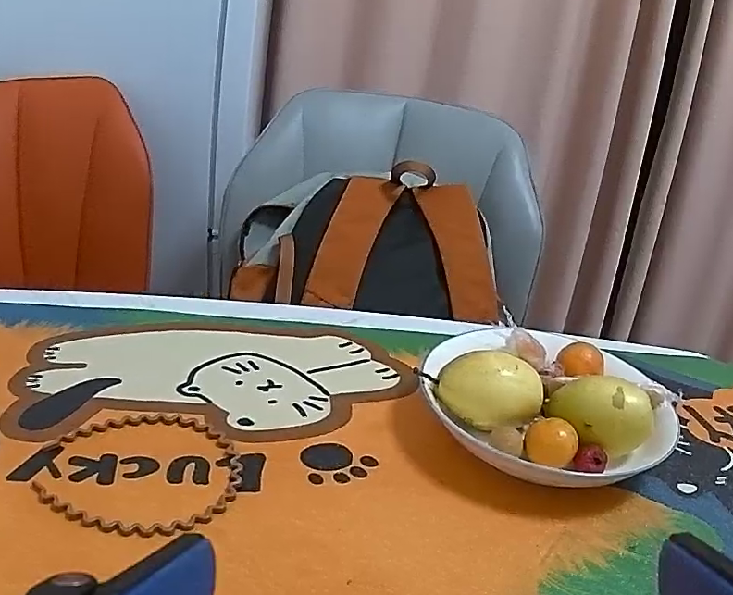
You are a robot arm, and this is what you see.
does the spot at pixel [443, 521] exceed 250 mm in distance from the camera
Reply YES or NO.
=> YES.
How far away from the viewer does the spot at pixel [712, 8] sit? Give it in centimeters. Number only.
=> 149.7
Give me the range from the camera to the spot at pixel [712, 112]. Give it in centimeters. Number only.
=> 160.4
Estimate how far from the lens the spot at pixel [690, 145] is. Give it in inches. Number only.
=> 65.1
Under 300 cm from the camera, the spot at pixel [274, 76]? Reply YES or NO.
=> YES.
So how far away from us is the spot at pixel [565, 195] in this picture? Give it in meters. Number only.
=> 1.741
